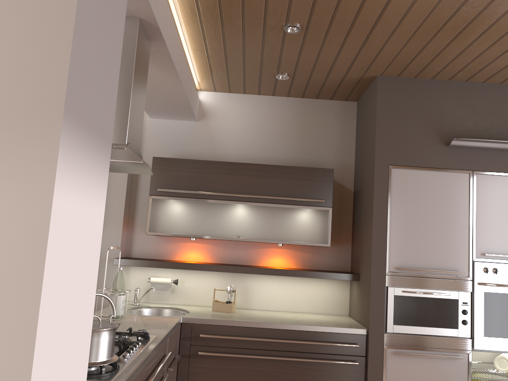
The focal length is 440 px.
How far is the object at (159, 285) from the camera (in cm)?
349.7
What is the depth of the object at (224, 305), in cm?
338.8
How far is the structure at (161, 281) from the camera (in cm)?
352.7
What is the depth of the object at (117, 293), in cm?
280.8
